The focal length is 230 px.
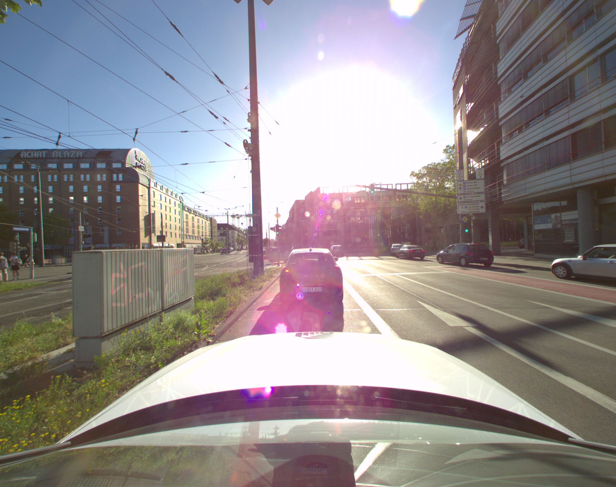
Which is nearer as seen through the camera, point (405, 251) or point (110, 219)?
point (405, 251)

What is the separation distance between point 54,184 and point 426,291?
86.6 m

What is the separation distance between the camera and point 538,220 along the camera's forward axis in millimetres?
17904

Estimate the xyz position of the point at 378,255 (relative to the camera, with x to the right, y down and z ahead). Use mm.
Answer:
(9198, 1551, 30394)

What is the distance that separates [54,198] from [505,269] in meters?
88.6

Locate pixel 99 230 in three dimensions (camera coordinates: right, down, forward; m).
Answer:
(-52.56, -3.15, 59.90)

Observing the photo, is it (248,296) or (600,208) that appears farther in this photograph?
(600,208)

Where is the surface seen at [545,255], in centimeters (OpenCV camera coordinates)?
(1794, 91, 1741)

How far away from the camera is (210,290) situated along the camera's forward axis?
24.4 feet

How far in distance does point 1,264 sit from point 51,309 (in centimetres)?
1354

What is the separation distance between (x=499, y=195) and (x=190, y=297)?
2659cm

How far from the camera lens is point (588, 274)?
27.6ft

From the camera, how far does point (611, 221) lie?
1282cm

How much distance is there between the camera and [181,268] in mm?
4830

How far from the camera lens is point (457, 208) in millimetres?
20107

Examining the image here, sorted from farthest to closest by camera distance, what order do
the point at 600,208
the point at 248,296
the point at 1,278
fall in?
the point at 1,278 → the point at 600,208 → the point at 248,296

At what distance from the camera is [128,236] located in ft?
197

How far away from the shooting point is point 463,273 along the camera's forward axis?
11.5m

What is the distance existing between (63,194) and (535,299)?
87.0m

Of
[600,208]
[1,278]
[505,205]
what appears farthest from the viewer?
[505,205]

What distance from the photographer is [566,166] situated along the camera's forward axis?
13.3 meters

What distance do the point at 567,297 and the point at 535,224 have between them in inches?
648

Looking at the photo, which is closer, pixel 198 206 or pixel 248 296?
pixel 248 296
